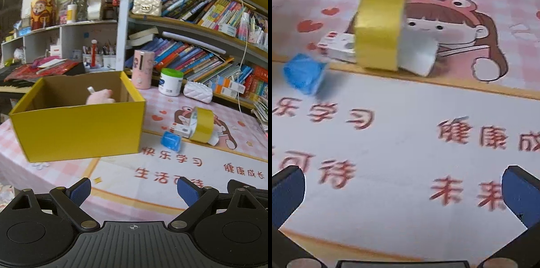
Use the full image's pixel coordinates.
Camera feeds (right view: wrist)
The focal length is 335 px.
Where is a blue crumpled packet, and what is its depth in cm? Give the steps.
Location: (303, 73)
Edge pixels: (295, 90), (310, 56)
Size in pixels = √((310 - 295)² + (90 - 56)²) = 37 px
Actual size ≈ 3.7 cm
Distance = focal length · actual size / size in pixels = 335 · 3.7 / 37 = 33.5 cm
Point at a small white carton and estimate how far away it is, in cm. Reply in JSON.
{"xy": [338, 44], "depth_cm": 36.6}
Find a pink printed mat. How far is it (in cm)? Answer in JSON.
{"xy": [458, 106], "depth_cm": 32.6}
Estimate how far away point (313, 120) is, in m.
0.302
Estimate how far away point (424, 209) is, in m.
0.238
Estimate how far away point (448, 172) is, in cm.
26.6
